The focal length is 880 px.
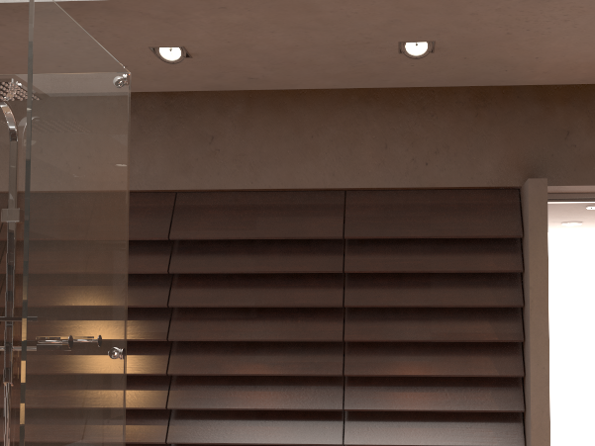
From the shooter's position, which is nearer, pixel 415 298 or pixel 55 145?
pixel 55 145

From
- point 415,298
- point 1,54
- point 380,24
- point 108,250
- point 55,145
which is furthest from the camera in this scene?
point 415,298

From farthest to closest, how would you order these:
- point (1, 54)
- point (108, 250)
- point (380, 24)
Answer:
point (1, 54), point (380, 24), point (108, 250)

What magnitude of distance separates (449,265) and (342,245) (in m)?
0.61

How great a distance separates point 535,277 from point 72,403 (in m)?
2.62

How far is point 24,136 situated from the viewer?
352 cm

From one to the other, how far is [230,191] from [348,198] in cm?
69

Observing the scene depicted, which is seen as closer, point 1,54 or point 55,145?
point 55,145

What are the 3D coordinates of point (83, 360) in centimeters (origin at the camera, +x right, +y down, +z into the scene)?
(-71, 46, 293)

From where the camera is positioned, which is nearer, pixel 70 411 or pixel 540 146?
pixel 70 411

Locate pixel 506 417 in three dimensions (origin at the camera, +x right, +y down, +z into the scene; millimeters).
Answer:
(1142, 1065, 4696)

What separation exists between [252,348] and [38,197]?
8.16 ft

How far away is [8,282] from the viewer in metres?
3.42

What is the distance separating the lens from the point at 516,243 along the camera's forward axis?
481 centimetres

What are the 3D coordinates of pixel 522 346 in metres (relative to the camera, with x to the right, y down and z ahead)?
(1.25, 0.69, 4.78)

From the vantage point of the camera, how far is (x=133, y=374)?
4903 millimetres

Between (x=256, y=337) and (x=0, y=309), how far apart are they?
170 cm

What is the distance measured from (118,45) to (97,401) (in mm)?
1798

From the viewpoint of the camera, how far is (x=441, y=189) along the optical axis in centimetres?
497

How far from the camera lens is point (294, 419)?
4826 mm

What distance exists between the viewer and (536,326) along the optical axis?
450cm

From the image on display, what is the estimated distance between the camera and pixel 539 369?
446 cm

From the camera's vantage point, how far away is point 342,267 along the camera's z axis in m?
4.84
